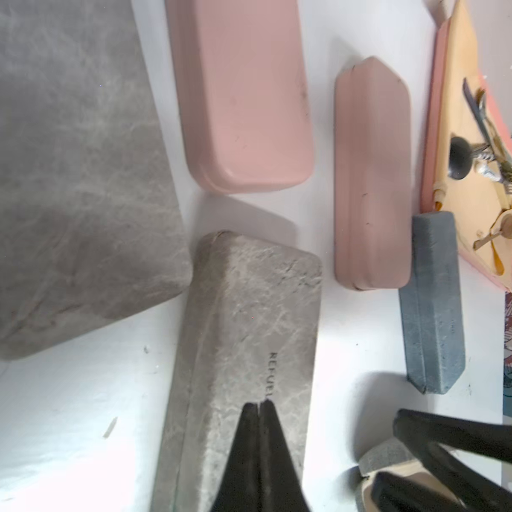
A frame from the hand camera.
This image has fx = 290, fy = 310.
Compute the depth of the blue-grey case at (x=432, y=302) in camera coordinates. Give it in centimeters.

26.4 cm.

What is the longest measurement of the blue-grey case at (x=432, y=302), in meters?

0.158 m.

